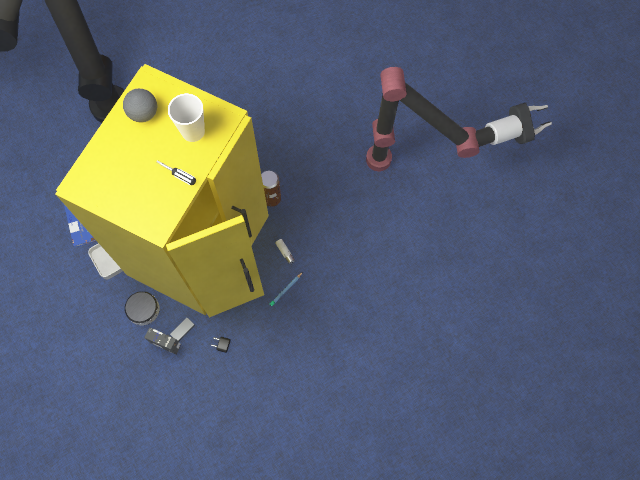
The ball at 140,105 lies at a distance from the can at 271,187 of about fifty-three centimetres.
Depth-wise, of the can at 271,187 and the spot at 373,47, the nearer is the can at 271,187.
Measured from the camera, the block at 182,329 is one hundred eighty-four centimetres away.
